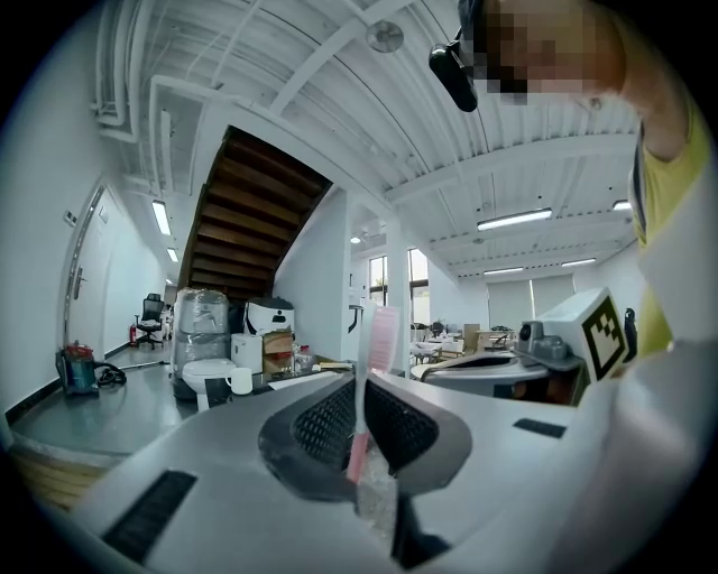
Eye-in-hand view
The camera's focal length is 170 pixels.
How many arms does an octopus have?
Eight arms.
Work out how far the cup at (240, 381) is from the camera's viewpoint.
55 centimeters
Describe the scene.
A fisheye view shows a bright, white-walled workspace with exposed pipes and beams on the ceiling and a dark wooden staircase. In the foreground, a gripper with black textured fingers holds a thin, clear and pinkish item. Boxes, wrapped goods, desks and an office chair are visible behind it, and a person in yellow is at the right.
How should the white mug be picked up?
Gently, by its handle, keeping it upright.
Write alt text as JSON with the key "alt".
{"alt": "Fisheye view from a gripper in a white workshop with a dark wooden staircase and a person in yellow at the right"}
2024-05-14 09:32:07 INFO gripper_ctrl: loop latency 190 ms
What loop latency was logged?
The logged loop latency was 190 ms.
